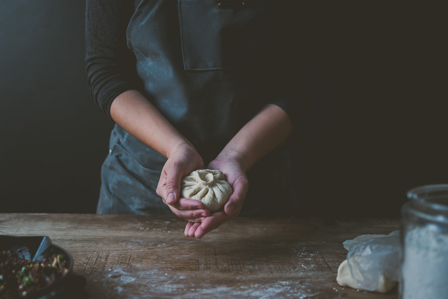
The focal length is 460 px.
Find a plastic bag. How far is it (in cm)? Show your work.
Position in the image: (374, 259)
Edge pixels: (352, 276), (399, 238)
Apparent size = sqrt((399 - 352)^2 + (276 - 238)^2) = 60 px
Actual size: about 9.6 cm
Depth = focal length * actual size / apparent size = 460 * 9.6 / 60 = 73.6 cm
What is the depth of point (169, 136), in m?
0.971
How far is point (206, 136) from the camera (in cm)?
107.9
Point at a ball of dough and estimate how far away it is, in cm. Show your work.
Position in the image: (351, 283)
Edge pixels: (337, 274), (394, 287)
Apparent size = sqrt((394 - 337)^2 + (287 - 274)^2) = 58 px
Actual size: about 9.4 cm
Depth = focal length * actual size / apparent size = 460 * 9.4 / 58 = 74.6 cm
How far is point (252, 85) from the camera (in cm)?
108.0
